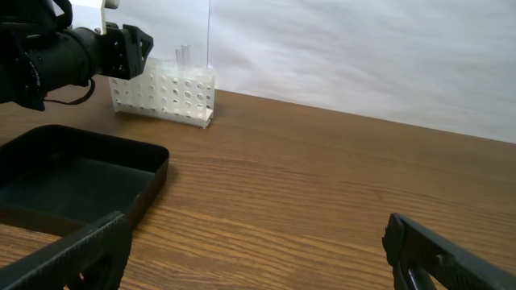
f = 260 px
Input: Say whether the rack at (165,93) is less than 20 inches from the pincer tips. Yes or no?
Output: Yes.
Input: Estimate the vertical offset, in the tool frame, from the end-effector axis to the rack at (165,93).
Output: Down: 2.5 inches.
